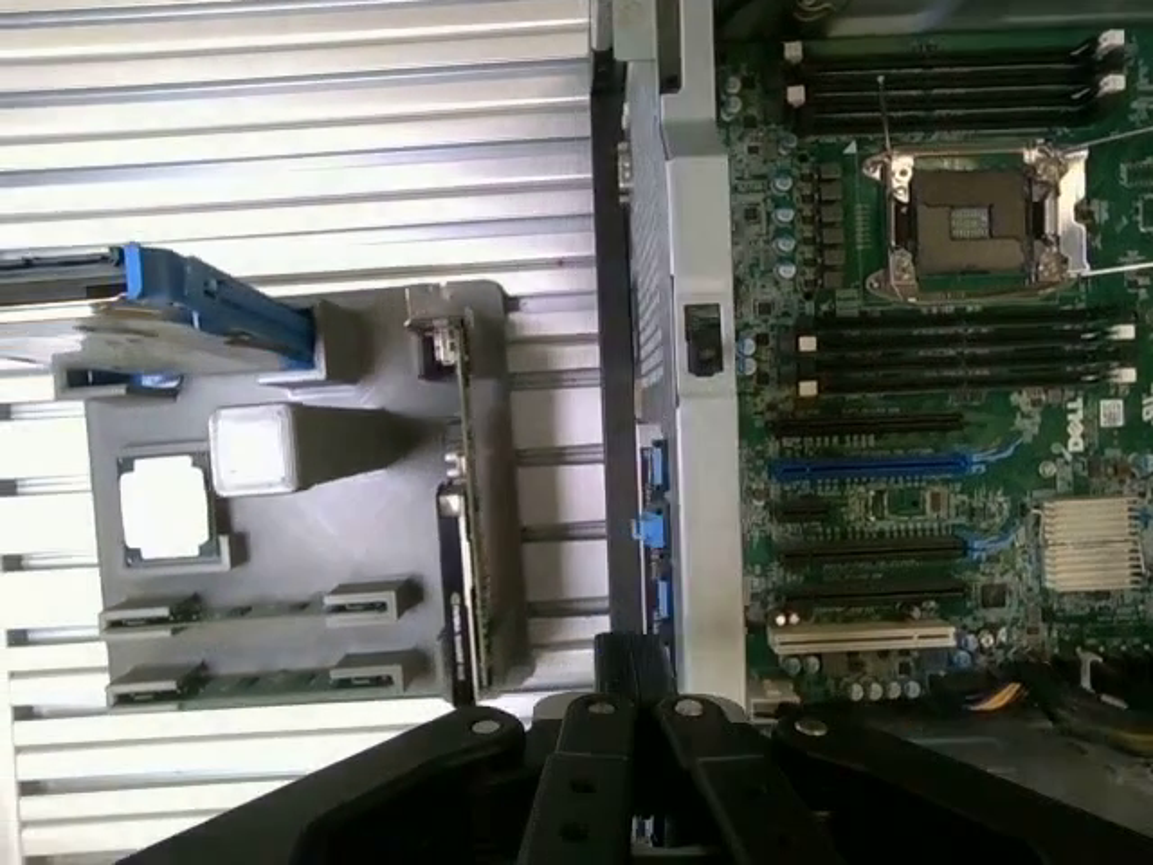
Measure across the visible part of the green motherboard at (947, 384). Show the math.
Real size ≈ 30.5 cm
Edge pixels: (934, 37), (958, 669)
Size in the image = √((958 - 934)² + (669 - 37)²) = 632 px
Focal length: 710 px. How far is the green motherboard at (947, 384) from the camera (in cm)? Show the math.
Depth = focal length × real size / size in the image = 710 × 30.5 / 632 = 34.3 cm
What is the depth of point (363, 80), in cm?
36.6
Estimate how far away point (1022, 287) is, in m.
0.339
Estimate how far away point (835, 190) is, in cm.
33.4
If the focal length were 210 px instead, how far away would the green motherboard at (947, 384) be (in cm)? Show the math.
Depth = focal length × real size / size in the image = 210 × 30.5 / 632 = 10.1 cm
